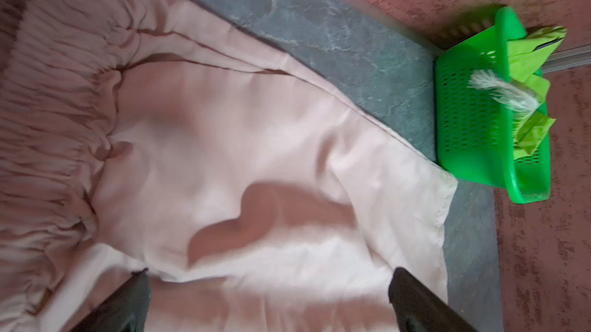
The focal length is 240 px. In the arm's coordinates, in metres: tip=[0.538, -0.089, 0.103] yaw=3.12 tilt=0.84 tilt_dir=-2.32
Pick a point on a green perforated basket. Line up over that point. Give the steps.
Green perforated basket: at (473, 121)
Where the gripper would land: (200, 245)
Offset right in the image ≈ 0.388 m
Offset up in the image ≈ 0.113 m
Image right, in the arm's axes = (cos(yaw), sin(yaw)) = (cos(3.12), sin(3.12)) = (-1.000, 0.022)
Image up, in the arm's axes = (-sin(yaw), cos(yaw)) = (-0.022, -1.000)
Move = offset right × image right + offset up × image up = 0.388 × (-1.000, 0.022) + 0.113 × (-0.022, -1.000) = (-0.390, -0.104) m
Target = tip + move = (0.538, -0.089) + (-0.390, -0.104) = (0.148, -0.193) m
Length of the move = √((-0.390)² + (-0.104)²) = 0.404 m
Lined up before moving (within 0.02 m)? 0.404 ≥ 0.02, so no
